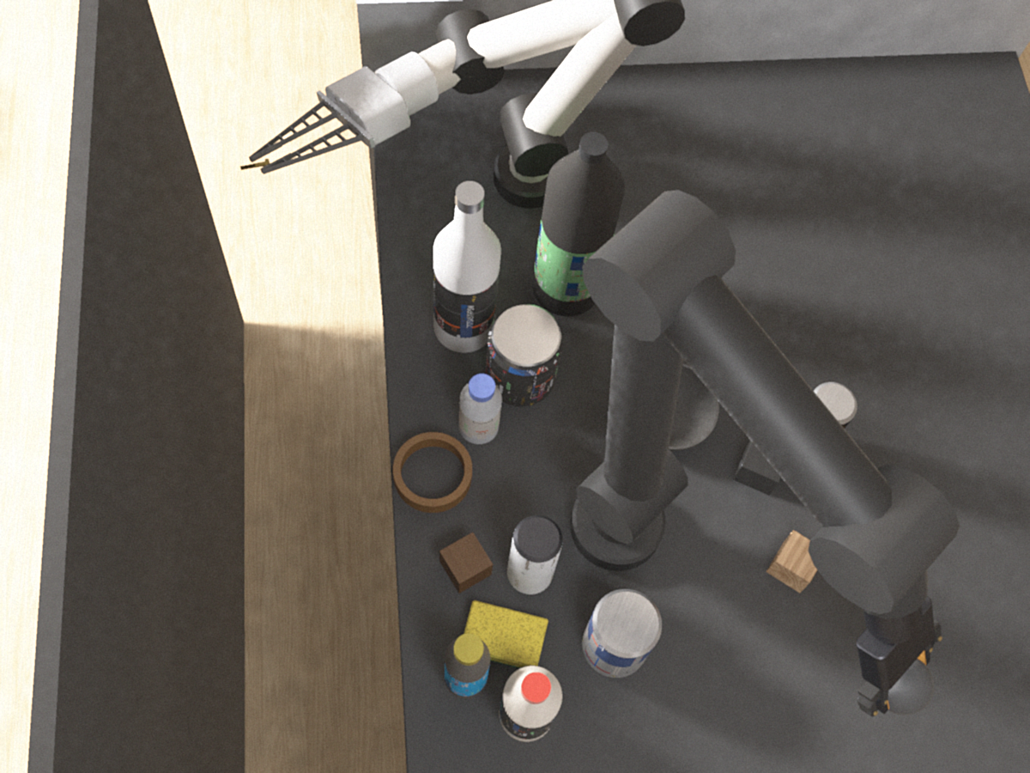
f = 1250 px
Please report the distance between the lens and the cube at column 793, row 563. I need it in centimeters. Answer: About 143 cm
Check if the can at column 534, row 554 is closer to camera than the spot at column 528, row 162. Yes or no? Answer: Yes
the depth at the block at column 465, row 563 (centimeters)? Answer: About 141 cm
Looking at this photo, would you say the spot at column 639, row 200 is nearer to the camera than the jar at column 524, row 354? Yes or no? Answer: No
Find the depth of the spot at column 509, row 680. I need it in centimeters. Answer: About 130 cm
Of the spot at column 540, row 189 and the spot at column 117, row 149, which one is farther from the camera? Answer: The spot at column 540, row 189
